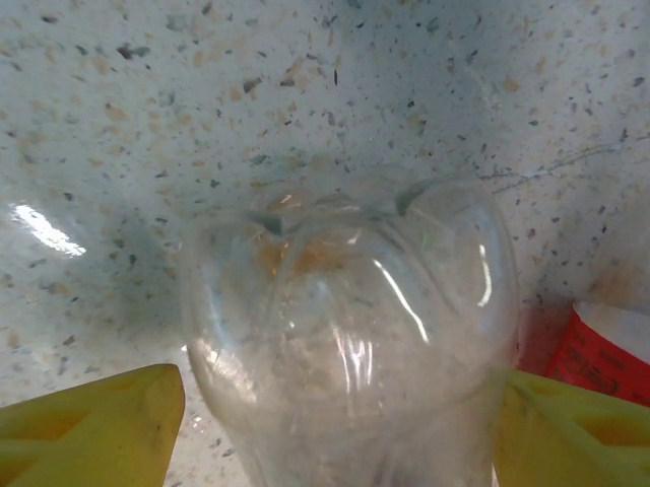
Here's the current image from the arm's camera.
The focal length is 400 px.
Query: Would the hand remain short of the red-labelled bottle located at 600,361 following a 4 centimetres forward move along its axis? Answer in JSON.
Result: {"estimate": false}
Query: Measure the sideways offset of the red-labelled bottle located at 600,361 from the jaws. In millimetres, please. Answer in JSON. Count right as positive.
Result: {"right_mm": 76}
